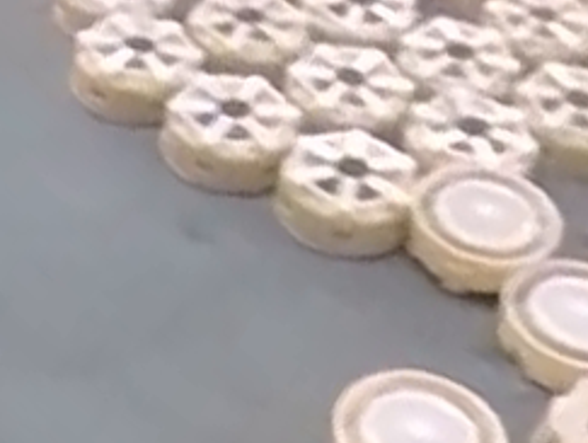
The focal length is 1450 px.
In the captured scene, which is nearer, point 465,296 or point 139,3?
point 465,296

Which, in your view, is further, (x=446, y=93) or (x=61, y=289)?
(x=446, y=93)

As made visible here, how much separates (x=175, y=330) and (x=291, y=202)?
88mm

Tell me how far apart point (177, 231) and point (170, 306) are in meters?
0.05

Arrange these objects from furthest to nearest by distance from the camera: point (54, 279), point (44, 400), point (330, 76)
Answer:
point (330, 76) > point (54, 279) > point (44, 400)

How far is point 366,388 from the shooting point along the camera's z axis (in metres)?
0.56

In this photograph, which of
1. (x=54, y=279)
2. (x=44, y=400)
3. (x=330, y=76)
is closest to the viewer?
(x=44, y=400)

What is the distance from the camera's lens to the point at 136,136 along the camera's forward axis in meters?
0.68

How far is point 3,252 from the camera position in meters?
0.61

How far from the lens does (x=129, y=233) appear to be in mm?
639

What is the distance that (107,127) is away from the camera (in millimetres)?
690

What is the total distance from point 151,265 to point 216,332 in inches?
1.93

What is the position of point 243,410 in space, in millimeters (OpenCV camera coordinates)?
(-20, 74, 567)

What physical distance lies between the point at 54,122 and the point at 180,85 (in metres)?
0.07

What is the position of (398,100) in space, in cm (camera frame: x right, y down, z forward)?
(4.8, -5.6, 69.0)

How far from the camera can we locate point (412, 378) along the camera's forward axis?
57.2 centimetres

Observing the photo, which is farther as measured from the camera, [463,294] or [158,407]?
[463,294]

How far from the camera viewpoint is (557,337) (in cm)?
59.6

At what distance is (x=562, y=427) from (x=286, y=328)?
11.9 centimetres

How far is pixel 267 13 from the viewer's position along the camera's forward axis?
28.82 inches

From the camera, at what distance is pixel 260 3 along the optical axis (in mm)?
738

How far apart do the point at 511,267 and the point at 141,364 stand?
0.524 feet

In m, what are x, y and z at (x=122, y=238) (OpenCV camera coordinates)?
(-0.075, 0.007, 0.636)
